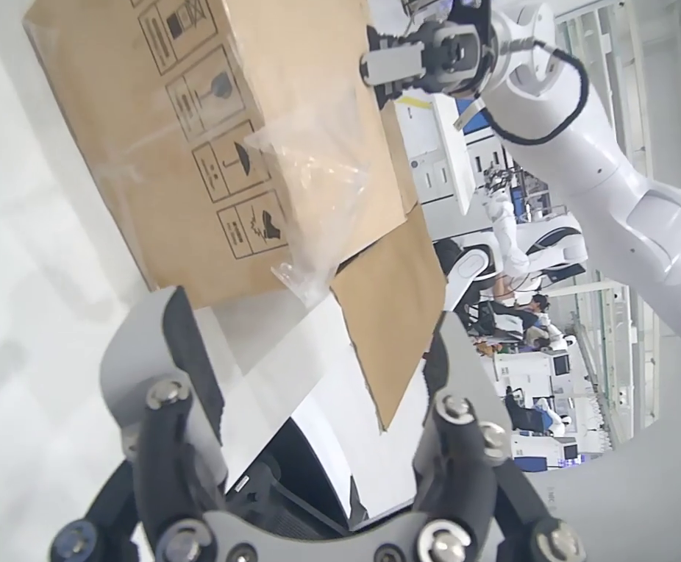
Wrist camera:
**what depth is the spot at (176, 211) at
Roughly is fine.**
234 millimeters

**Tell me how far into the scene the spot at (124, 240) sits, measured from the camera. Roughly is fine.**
272 millimeters

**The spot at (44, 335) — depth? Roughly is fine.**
205 millimeters

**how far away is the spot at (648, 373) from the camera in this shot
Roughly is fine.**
5687 millimeters

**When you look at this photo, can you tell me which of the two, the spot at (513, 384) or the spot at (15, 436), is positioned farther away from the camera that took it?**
the spot at (513, 384)

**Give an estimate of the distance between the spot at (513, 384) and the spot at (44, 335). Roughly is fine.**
5645 millimeters

